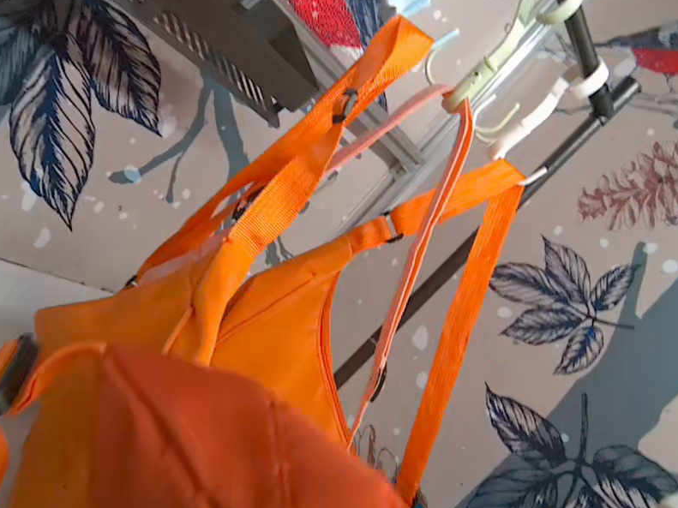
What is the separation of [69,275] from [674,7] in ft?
3.016

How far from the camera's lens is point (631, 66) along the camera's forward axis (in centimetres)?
84.3

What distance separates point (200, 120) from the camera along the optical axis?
74.9 cm

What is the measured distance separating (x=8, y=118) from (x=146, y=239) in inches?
10.02

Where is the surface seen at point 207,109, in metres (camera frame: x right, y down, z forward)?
(-0.174, -0.179, 0.745)

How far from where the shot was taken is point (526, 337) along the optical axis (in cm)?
81.6

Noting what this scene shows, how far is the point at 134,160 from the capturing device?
0.729 m

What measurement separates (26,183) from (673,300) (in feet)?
2.593

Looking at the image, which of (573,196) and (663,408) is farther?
(573,196)

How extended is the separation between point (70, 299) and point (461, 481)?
57.2cm

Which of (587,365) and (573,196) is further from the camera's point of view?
(573,196)

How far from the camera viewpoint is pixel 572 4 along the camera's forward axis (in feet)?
1.424

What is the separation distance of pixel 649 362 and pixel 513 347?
6.58 inches

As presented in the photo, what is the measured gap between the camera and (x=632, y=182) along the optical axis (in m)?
0.789

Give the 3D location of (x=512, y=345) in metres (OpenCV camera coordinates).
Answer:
(0.239, 0.119, 0.825)

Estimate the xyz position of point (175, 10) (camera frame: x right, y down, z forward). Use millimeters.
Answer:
(-135, -187, 461)

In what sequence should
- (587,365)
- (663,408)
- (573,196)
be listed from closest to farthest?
(663,408), (587,365), (573,196)

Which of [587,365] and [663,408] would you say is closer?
[663,408]

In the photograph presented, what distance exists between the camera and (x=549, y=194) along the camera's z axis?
0.852 metres

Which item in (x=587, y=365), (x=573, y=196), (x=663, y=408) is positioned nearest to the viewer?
(x=663, y=408)

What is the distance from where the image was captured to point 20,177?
2.151ft

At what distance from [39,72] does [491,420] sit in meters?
0.697

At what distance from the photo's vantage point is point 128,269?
833mm
